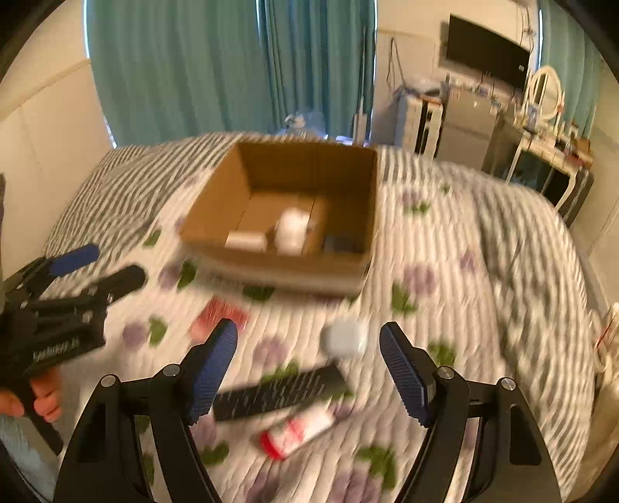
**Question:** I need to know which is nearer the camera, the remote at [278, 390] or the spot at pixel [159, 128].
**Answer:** remote at [278, 390]

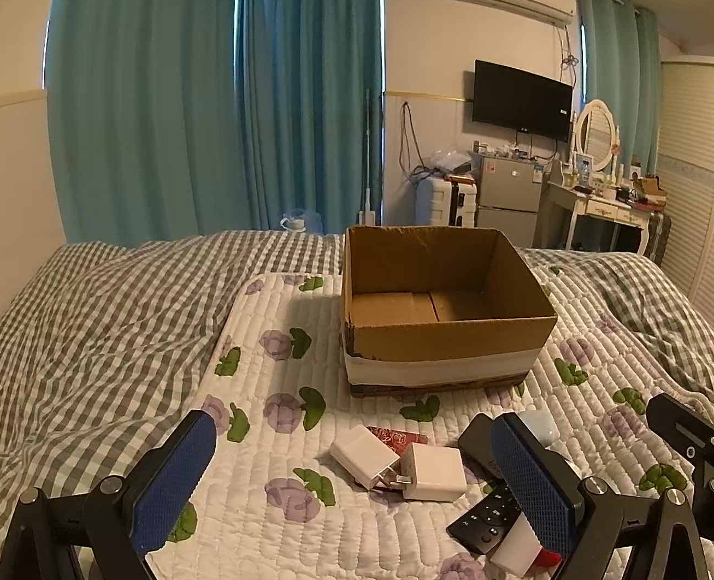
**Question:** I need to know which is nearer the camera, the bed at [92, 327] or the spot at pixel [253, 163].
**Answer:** bed at [92, 327]

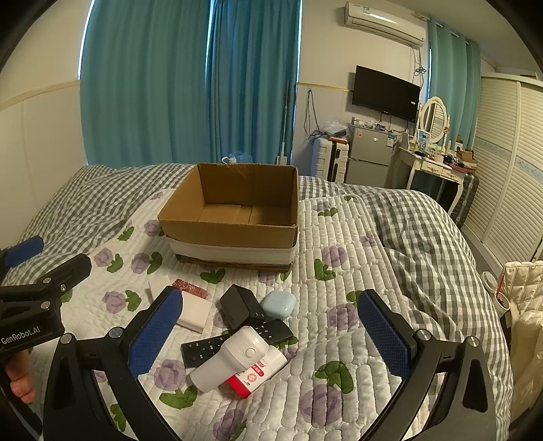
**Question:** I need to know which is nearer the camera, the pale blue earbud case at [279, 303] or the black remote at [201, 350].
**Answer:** black remote

